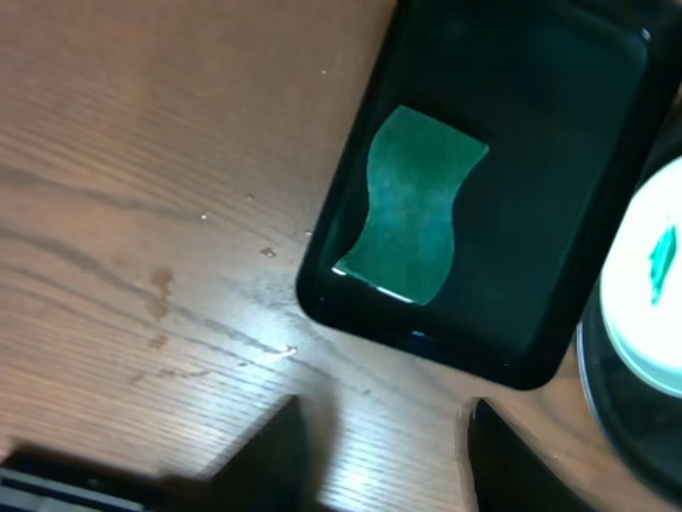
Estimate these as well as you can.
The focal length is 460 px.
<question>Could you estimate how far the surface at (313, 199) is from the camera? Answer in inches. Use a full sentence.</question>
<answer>The picture puts the surface at (313, 199) at a depth of 12.9 inches.</answer>
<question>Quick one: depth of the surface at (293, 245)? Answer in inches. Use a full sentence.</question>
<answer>From the viewpoint of this photo, the surface at (293, 245) is 13.1 inches away.</answer>
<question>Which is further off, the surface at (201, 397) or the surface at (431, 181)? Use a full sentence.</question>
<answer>Of the two, the surface at (201, 397) and the surface at (431, 181), the farther is the surface at (201, 397).</answer>
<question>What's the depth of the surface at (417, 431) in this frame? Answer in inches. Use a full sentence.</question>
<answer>The surface at (417, 431) has a depth from the camera of 13.7 inches.</answer>
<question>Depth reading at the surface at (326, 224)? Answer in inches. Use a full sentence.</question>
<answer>Relative to the camera, the surface at (326, 224) sits at a depth of 12.6 inches.</answer>
